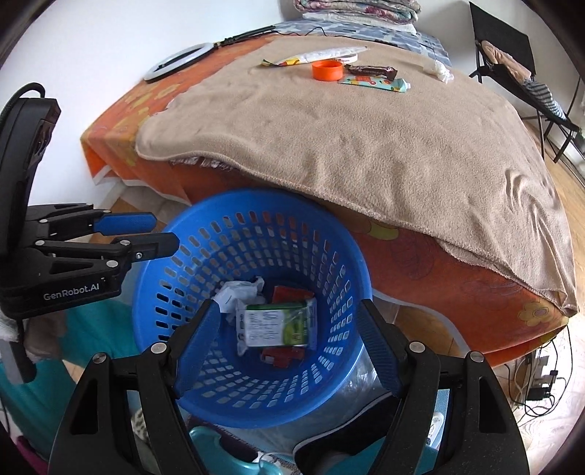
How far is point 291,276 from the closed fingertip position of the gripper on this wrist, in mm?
285

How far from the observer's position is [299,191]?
0.572ft

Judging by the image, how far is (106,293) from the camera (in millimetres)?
79

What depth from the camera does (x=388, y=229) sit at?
0.19 meters

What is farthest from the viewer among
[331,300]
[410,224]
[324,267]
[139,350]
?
[331,300]

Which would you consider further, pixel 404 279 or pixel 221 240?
pixel 221 240

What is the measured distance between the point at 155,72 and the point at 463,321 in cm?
89.4

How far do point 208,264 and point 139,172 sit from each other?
275 mm

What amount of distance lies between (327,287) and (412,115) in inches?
10.23

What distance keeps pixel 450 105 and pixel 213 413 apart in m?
0.47

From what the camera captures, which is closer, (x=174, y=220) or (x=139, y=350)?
(x=139, y=350)

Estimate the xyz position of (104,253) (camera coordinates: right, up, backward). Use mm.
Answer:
(-100, -6, -93)

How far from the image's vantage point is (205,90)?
0.28 m

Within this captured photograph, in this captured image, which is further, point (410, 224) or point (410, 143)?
point (410, 143)

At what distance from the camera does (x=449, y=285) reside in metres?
0.19

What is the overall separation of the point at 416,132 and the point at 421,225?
0.12 m

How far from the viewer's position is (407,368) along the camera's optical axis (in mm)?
63

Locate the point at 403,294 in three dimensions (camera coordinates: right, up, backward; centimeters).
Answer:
(15.5, -7.0, -26.9)

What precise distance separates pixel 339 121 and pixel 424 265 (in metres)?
0.17

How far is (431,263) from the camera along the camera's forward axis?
0.601 ft

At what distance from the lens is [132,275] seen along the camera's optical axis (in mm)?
488

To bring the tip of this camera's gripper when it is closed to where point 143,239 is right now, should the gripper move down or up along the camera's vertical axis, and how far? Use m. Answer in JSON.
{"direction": "up", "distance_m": 0.038}

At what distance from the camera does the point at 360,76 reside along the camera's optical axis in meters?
0.25

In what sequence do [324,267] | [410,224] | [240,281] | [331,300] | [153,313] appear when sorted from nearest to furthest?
[410,224] → [153,313] → [324,267] → [331,300] → [240,281]

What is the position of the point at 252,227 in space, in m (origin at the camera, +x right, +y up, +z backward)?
(-0.047, 0.020, -0.296)

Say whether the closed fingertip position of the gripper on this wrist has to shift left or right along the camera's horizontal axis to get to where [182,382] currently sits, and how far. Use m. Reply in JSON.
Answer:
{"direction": "left", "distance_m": 0.038}

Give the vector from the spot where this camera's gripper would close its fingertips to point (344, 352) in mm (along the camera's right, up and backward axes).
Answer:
(46, -56, -40)
